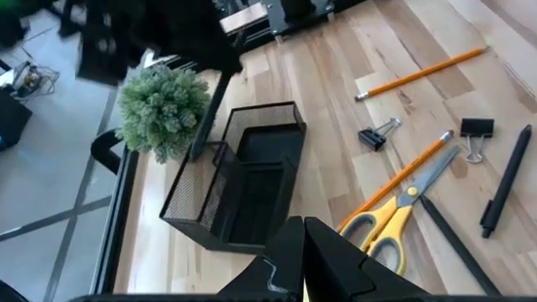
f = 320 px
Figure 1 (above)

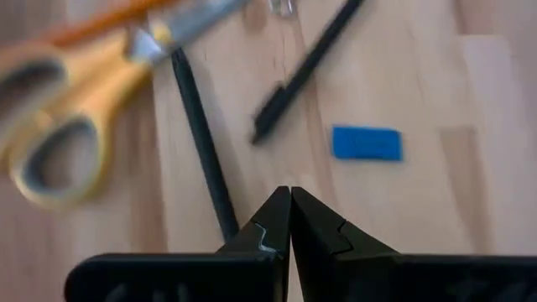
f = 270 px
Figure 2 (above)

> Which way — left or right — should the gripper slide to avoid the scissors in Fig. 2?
right
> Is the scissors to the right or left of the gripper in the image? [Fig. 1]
right
